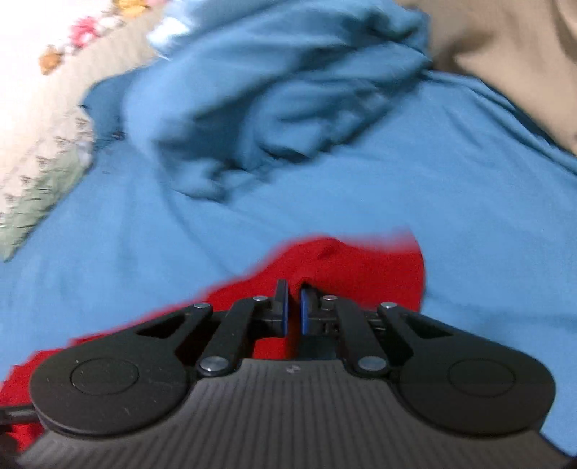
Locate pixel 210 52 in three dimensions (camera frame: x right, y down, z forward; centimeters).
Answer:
(-9.8, -19.9, 25.6)

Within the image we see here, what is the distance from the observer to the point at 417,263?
0.153m

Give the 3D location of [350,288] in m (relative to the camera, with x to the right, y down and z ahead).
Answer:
(0.029, 0.034, 0.129)

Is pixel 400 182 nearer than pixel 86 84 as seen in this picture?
Yes

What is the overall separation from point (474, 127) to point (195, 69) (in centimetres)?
34.0

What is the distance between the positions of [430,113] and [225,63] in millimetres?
272

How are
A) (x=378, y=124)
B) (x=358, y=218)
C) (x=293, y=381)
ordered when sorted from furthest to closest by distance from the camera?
1. (x=378, y=124)
2. (x=358, y=218)
3. (x=293, y=381)

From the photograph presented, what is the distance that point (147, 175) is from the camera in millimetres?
425

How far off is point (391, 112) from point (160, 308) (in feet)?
1.238

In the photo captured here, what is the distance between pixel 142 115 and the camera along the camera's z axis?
10.77 inches

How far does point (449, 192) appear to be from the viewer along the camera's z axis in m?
0.195

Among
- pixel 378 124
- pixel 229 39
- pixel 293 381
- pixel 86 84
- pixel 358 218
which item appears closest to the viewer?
pixel 293 381

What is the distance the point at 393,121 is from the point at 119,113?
1150 mm

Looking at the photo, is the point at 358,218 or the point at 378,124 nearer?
the point at 358,218

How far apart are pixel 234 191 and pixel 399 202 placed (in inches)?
6.60

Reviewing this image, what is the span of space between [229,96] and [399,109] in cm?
24.0

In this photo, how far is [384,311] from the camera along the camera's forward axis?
0.082m

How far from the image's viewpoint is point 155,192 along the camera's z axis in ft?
1.165

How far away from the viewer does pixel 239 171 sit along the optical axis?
0.963ft

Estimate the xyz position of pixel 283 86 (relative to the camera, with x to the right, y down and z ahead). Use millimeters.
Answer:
(-11, -155, 277)

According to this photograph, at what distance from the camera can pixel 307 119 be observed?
11.56 inches

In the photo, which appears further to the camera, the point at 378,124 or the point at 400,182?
the point at 378,124

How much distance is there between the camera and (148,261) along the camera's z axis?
25.9 cm
